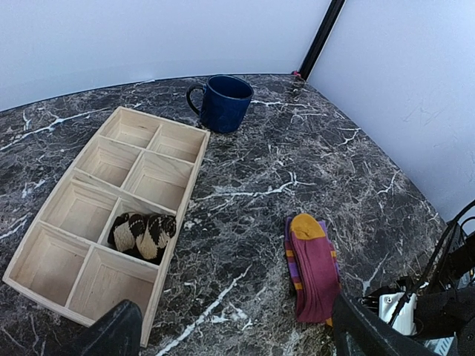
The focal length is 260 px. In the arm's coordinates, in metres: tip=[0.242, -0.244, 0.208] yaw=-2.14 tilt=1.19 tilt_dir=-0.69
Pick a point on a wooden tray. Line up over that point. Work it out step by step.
Wooden tray: pixel (139, 165)
Spot straight below the gripper: (183, 349)
Error right in the picture ~ -0.086 m
Error up in the picture ~ 0.217 m
Picture right, in the arm's axes = (cos(yaw), sin(yaw)) = (cos(-2.14), sin(-2.14)) = (-0.539, -0.842)
Picture up, in the arm's axes = (-sin(yaw), cos(yaw)) = (0.842, -0.539)
Move = error right * picture right + error up * picture up = -0.086 * (-0.539, -0.842) + 0.217 * (0.842, -0.539) = (0.229, -0.045) m
Target = tip + move = (0.242, -0.244) + (0.229, -0.045) = (0.471, -0.289) m
Length of the move = sqrt(0.229**2 + (-0.045)**2) = 0.233 m
Lined up already (within 0.02 m)? 0.233 >= 0.02, so no
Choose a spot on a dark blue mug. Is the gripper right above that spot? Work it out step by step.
Dark blue mug: pixel (220, 113)
Spot straight below the gripper: (183, 349)
Error right in the picture ~ 0.020 m
Error up in the picture ~ 0.366 m
Picture right, in the arm's axes = (cos(yaw), sin(yaw)) = (cos(-2.14), sin(-2.14)) = (-0.539, -0.842)
Picture up, in the arm's axes = (-sin(yaw), cos(yaw)) = (0.842, -0.539)
Move = error right * picture right + error up * picture up = 0.020 * (-0.539, -0.842) + 0.366 * (0.842, -0.539) = (0.297, -0.214) m
Target = tip + move = (0.242, -0.244) + (0.297, -0.214) = (0.539, -0.458) m
Length of the move = sqrt(0.297**2 + (-0.214)**2) = 0.366 m
Lined up (within 0.02 m)? 0.366 >= 0.02, so no
